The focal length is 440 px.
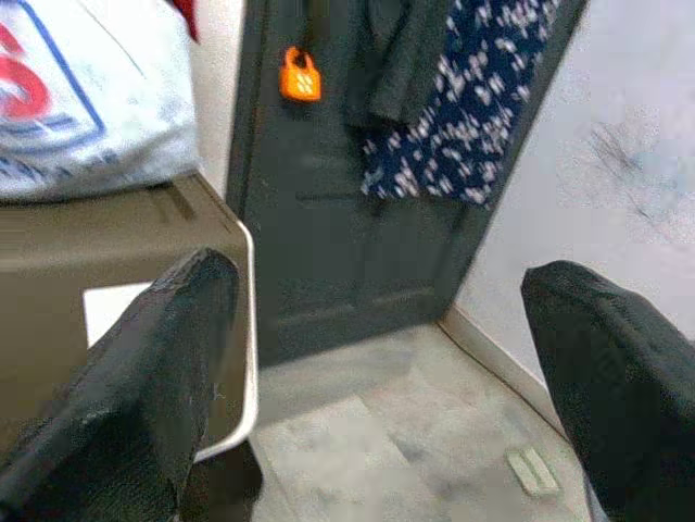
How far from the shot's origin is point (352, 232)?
1035 millimetres

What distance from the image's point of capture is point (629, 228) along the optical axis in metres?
1.008

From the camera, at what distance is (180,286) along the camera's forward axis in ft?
0.256

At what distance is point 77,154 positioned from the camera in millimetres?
331

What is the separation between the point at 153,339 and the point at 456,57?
37.07 inches

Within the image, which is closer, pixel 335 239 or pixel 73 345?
pixel 73 345

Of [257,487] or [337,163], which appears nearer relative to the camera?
[257,487]

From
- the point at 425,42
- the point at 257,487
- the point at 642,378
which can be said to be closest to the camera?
the point at 642,378

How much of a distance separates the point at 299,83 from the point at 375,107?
0.446 ft

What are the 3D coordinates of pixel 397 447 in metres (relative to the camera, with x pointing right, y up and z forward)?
(0.123, -0.435, 1.022)

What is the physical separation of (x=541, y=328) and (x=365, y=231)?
0.966 metres

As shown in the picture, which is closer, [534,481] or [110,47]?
[110,47]

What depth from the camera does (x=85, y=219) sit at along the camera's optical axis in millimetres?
345

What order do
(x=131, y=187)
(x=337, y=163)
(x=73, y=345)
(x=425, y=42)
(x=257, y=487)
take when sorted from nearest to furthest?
(x=73, y=345) → (x=131, y=187) → (x=257, y=487) → (x=425, y=42) → (x=337, y=163)

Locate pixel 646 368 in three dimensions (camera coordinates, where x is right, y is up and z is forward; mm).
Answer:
(43, -16, 63)

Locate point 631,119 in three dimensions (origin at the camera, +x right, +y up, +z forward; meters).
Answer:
(0.645, 0.315, 0.987)

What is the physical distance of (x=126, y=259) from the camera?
11.95 inches

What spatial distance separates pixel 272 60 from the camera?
736mm

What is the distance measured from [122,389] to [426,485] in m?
1.041

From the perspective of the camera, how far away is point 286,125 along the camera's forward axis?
0.815 meters

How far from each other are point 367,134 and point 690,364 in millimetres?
874

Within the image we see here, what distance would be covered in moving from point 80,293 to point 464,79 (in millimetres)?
841

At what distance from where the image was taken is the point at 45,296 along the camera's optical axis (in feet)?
0.914
